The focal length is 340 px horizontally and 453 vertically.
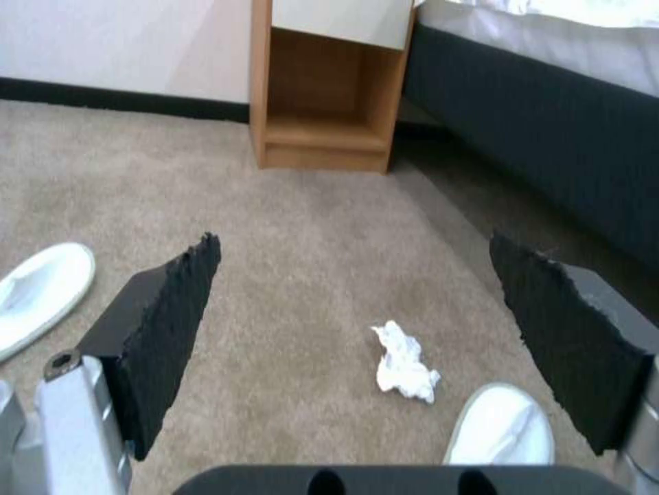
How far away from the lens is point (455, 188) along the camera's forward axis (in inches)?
42.95

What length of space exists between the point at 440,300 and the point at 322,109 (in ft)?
2.480

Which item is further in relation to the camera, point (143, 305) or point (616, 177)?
point (616, 177)

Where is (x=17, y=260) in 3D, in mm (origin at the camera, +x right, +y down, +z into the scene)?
(-511, 15, 542)

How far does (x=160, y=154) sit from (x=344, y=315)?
0.649 m

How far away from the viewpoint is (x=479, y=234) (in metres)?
0.885

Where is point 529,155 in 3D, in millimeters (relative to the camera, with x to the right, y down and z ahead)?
(395, -138, 655)

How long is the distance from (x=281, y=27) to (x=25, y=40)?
75.5 cm

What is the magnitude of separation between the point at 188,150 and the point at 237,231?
1.215ft

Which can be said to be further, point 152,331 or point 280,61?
point 280,61

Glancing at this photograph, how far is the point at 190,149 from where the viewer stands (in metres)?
0.966

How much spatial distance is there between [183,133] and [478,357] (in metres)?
0.945

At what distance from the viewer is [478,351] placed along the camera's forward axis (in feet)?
1.888

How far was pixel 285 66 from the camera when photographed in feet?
3.720

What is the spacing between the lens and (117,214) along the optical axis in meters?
0.678

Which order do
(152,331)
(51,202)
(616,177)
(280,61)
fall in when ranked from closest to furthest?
(152,331) < (616,177) < (51,202) < (280,61)

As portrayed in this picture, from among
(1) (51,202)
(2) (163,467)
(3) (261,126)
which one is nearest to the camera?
(2) (163,467)

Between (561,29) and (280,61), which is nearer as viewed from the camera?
(561,29)

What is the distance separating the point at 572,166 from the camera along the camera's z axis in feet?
1.882

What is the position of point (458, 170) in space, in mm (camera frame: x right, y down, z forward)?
(470, -212, 1212)

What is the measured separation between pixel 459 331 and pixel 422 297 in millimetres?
85

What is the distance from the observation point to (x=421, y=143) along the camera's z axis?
1.377 meters

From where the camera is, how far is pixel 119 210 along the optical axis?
0.691 m
